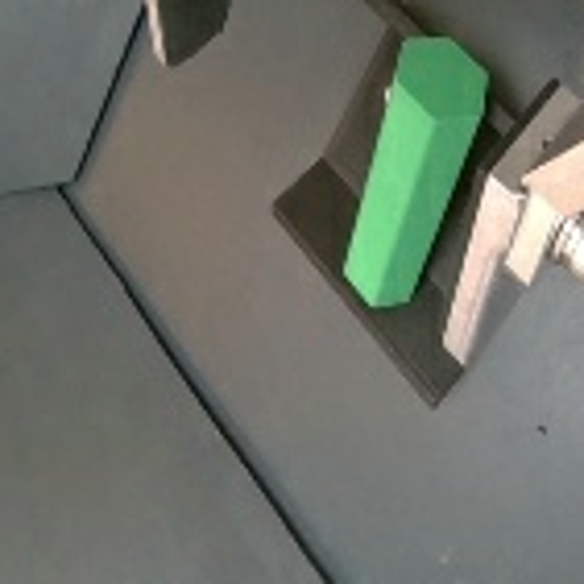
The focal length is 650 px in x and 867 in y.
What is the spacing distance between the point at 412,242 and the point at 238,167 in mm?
147

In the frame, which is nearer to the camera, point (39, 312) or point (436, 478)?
point (436, 478)

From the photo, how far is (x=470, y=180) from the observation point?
0.332 meters

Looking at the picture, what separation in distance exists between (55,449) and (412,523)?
0.226 metres

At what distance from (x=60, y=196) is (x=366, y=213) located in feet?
0.909

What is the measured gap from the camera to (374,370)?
0.373 meters

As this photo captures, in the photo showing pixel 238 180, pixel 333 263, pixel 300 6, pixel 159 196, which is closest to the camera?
pixel 333 263

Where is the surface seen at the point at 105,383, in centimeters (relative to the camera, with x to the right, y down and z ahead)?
(-12.4, 4.6, 43.0)

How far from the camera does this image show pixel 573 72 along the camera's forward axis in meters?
0.310

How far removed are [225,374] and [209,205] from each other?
8.4cm

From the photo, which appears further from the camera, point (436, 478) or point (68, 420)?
point (68, 420)

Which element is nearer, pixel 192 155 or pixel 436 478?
pixel 436 478

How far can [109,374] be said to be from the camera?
0.433 m

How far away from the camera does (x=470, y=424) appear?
0.348 metres

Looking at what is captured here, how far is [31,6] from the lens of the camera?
1.381 feet

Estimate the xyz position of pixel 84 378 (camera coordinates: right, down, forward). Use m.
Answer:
(-0.139, 0.044, 0.431)

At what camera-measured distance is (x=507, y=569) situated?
34.4cm

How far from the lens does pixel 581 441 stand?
32.1 cm

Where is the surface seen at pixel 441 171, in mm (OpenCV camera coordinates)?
(62, -38, 271)

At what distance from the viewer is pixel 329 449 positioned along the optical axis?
1.287ft

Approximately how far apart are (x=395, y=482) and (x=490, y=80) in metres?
0.173

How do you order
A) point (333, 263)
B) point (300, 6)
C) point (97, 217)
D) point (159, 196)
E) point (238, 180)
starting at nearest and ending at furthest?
point (333, 263)
point (300, 6)
point (238, 180)
point (159, 196)
point (97, 217)

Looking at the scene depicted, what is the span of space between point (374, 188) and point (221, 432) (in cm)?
19.4
